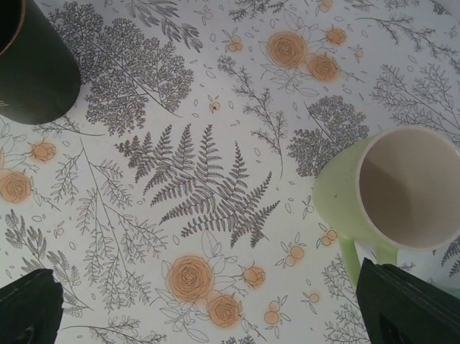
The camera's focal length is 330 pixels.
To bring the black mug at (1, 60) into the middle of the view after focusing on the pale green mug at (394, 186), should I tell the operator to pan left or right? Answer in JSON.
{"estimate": "left"}
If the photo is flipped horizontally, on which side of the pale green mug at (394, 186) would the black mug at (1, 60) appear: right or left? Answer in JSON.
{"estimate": "right"}
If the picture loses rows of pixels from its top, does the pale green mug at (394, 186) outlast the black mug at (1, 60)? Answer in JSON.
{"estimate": "yes"}
